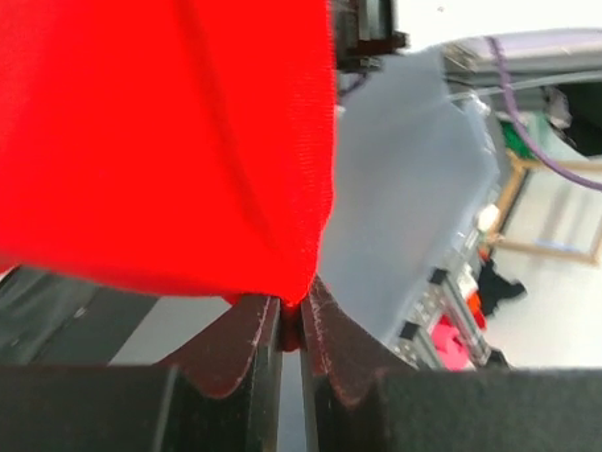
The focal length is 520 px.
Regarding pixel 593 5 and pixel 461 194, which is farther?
pixel 461 194

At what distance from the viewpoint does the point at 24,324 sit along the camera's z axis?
408 mm

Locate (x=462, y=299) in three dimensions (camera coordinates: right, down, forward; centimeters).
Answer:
(27.7, 12.5, 89.3)

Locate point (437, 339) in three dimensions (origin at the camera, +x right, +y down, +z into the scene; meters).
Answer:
(0.229, 0.189, 0.873)

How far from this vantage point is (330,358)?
0.269ft

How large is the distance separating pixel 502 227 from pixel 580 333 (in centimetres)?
67.6

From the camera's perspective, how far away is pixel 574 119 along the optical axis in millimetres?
892

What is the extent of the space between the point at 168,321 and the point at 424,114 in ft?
1.62

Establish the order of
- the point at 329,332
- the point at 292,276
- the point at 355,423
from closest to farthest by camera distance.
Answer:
the point at 355,423, the point at 329,332, the point at 292,276

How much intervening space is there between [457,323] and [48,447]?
3.070ft

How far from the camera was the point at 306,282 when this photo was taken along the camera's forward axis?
0.418 ft

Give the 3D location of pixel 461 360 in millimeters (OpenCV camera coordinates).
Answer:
(290, 242, 942)

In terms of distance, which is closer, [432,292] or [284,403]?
[284,403]

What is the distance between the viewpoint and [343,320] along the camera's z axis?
100 millimetres

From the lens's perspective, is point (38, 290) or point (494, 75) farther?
point (494, 75)

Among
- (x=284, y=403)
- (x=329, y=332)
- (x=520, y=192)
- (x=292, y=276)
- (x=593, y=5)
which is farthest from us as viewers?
(x=520, y=192)

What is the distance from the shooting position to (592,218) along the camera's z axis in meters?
2.47

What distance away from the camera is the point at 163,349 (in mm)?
503

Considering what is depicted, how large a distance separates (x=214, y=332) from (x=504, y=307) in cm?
249.5

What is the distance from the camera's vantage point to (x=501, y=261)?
8.368 feet

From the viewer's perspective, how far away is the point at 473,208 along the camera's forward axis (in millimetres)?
927

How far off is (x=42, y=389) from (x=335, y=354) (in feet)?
0.18

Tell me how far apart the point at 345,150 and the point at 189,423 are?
0.63 m
